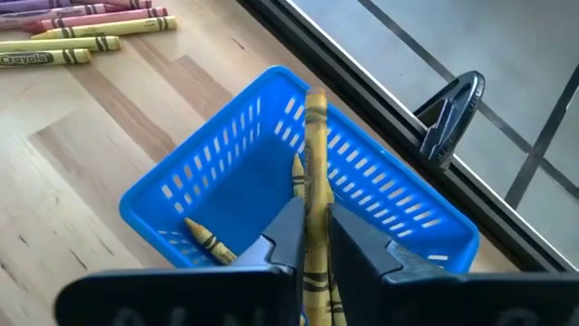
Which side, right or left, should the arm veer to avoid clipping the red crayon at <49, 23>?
right
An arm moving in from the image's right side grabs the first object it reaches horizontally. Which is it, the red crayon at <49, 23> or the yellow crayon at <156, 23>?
the yellow crayon
